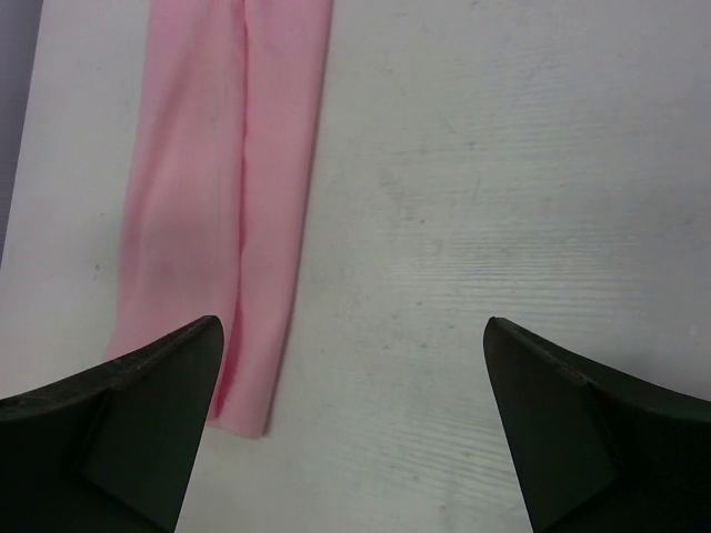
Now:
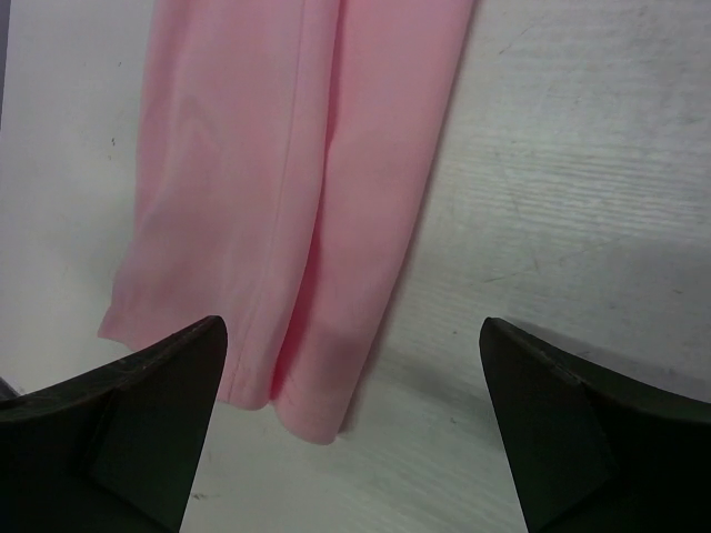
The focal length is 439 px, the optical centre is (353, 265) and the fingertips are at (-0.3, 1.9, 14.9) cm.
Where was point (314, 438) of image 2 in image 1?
[248, 435]
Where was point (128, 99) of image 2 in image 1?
[108, 237]
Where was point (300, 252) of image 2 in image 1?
[229, 315]
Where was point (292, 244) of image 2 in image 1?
[223, 313]
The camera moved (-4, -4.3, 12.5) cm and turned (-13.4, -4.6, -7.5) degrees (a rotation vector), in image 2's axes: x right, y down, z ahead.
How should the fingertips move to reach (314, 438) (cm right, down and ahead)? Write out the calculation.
Same point in image 1: (248, 435)
Lens distortion: small
Without the rotation = (248, 435) rotated by (13.4, 4.6, 7.5) degrees = (276, 312)
Shift in y = 312 − 438 = -126 px
Pixels from centre = 312 − 265 = 47 px
Depth = (focal length × move down − pixels from centre × move ahead) / shift = (439 × (-4.3) − 47 × 12.5) / (-126) = (-1887.7 − 587.5) / (-126) = -2475.2 / (-126) = 19.6 cm
Right of the camera = (x − centre x) × depth / focal length = (314 − 353) × 19.6 / 439 = -1.7 cm
Down from the camera = (y − centre y) × depth / focal length = (438 − 265) × 19.6 / 439 = 7.7 cm
Offset = (right, down, depth) − fingertips = (-1.7, 7.7, 19.6) − (-0.3, 1.9, 14.9) = (-1.4, 5.8, 4.7) cm
Would the fingertips close on that exact spot? no
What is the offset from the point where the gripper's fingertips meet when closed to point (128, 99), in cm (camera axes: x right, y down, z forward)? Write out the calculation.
Same point in image 1: (108, 237)
Lens distortion: small
Without the rotation = (108, 237) rotated by (13.4, 4.6, 7.5) degrees = (154, 103)
Shift in x = 154 − 128 = 26 px
Pixels from centre = 154 − 353 = -199 px
Depth = (focal length × move right − pixels from centre × move ahead) / shift = (439 × (-4) − (-199) × 12.5) / 26 = (-1756 − (-2487.5)) / 26 = 731.5 / 26 = 28.1 cm
Right of the camera ≈ -14.6 cm
Down from the camera ≈ -10.8 cm
Offset = (right, down, depth) − fingertips = (-14.6, -10.8, 28.1) − (-0.3, 1.9, 14.9) = (-14.3, -12.7, 13.2) cm
Would the fingertips close on that exact spot? no
